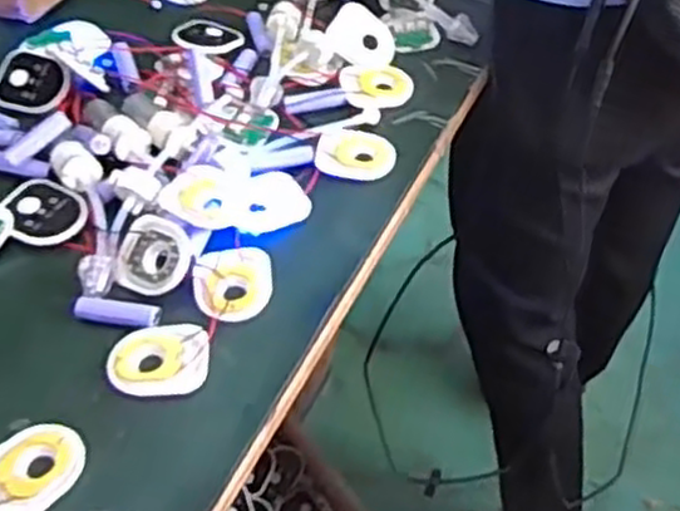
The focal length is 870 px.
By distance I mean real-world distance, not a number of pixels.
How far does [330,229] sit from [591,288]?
0.56 meters

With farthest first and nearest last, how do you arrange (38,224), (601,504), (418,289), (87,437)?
(418,289)
(601,504)
(38,224)
(87,437)

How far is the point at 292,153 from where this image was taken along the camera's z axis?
65.2cm

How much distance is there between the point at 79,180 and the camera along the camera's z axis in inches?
25.05

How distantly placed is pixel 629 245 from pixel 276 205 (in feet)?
1.88

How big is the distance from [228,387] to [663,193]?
0.67m

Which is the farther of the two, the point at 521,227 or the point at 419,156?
the point at 521,227

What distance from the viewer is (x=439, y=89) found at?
717mm

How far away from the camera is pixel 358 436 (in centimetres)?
138.1

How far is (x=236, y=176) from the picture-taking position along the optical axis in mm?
631

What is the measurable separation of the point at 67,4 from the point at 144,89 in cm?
15.2

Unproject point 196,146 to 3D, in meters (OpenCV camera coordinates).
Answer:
(-0.105, -0.081, 0.661)

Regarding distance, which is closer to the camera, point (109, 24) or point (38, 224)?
point (38, 224)

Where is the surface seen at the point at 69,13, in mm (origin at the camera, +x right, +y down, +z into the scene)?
(-233, -211, 785)

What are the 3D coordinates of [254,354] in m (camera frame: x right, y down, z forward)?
(-0.052, 0.061, 0.548)

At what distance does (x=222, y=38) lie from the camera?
74.6 cm

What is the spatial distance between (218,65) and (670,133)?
409 mm

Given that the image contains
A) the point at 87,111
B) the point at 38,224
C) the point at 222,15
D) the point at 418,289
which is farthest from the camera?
the point at 418,289

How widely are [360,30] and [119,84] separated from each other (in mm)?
198

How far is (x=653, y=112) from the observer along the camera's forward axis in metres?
0.75

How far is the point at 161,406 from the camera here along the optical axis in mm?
534

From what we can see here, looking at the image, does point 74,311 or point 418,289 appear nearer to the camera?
point 74,311

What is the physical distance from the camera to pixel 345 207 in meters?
0.63
